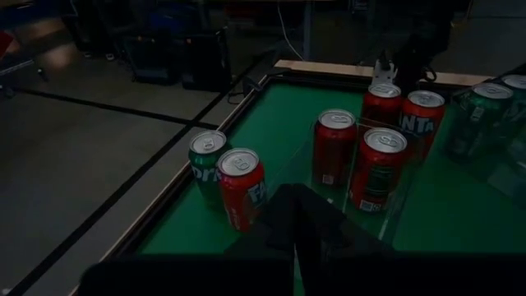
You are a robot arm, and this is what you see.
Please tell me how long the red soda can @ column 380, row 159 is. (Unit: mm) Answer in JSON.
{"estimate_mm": 129}

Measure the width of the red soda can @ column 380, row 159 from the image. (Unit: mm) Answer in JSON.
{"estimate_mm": 59}

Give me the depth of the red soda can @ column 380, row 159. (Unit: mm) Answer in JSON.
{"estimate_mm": 344}

